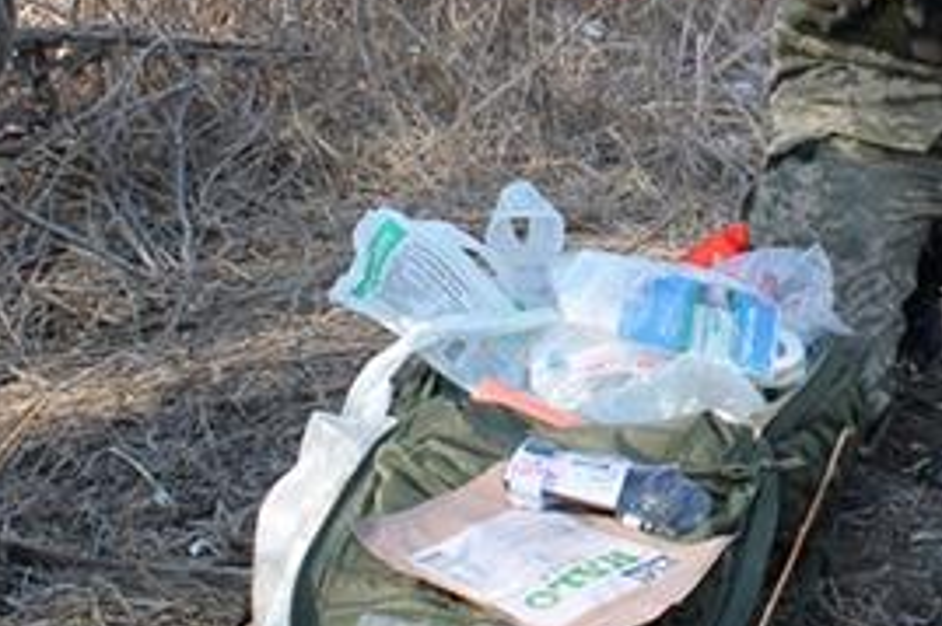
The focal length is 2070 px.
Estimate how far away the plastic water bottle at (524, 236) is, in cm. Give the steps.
Edge pixels: (524, 179), (524, 306)
True span ≈ 19.4 cm
Apparent span = 306 - 179 = 127 px
Distance from the camera = focal length × true span / apparent span = 2070 × 19.4 / 127 = 316.2 cm
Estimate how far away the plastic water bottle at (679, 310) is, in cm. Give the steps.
Edge pixels: (552, 272), (806, 351)
True span ≈ 38.5 cm
Apparent span = √((806 - 552)² + (351 - 272)²) = 266 px
Distance from the camera = focal length × true span / apparent span = 2070 × 38.5 / 266 = 299.6 cm
